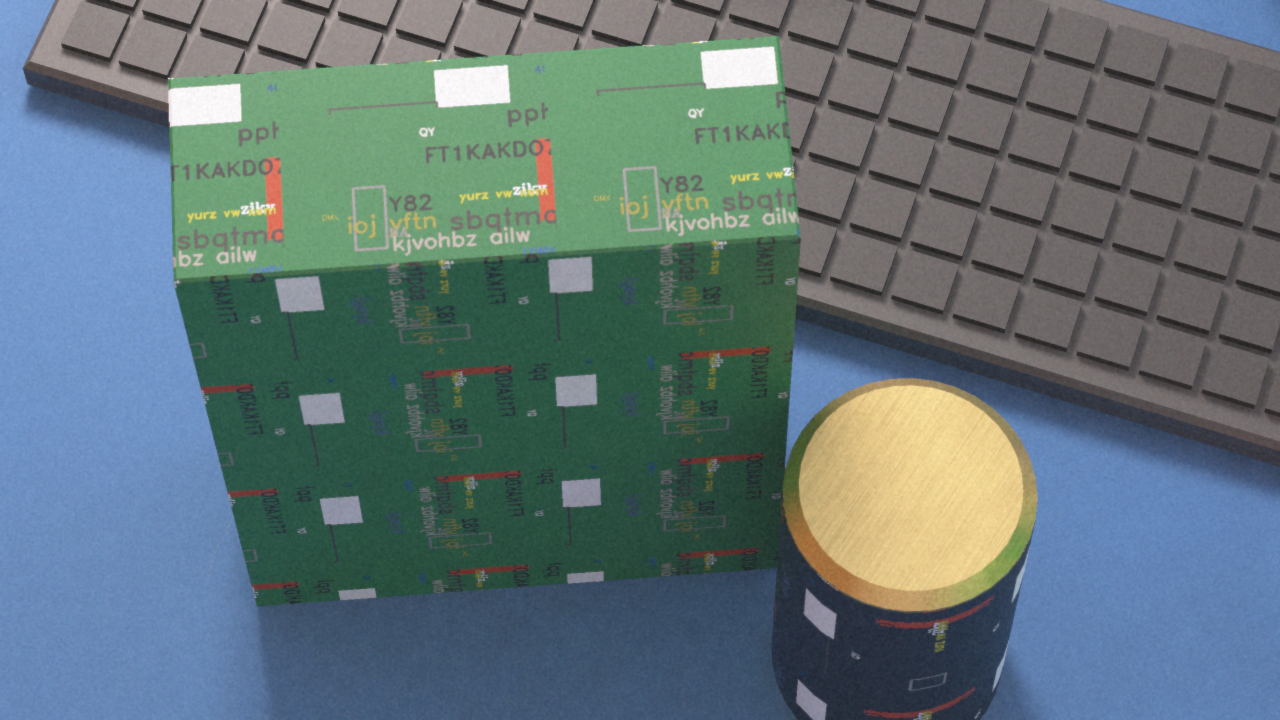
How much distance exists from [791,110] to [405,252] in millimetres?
262

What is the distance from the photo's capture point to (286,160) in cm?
92.7

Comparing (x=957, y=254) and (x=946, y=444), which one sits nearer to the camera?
(x=946, y=444)

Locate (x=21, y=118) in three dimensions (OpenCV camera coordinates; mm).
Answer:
(-190, -74, 1171)

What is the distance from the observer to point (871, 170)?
44.99 inches

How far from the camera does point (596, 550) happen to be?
1082 millimetres

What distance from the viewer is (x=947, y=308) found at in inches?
44.32

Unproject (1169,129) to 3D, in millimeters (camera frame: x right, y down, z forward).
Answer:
(160, -70, 1148)

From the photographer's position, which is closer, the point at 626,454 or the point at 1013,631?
the point at 626,454

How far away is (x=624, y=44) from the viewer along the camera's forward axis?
3.824 feet

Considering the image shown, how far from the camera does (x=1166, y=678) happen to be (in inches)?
42.90

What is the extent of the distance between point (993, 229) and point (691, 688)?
16.7 centimetres

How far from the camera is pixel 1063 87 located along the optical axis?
1.154 m

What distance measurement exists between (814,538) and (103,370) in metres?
0.262

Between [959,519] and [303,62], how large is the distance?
293 mm

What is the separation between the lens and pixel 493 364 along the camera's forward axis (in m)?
0.967
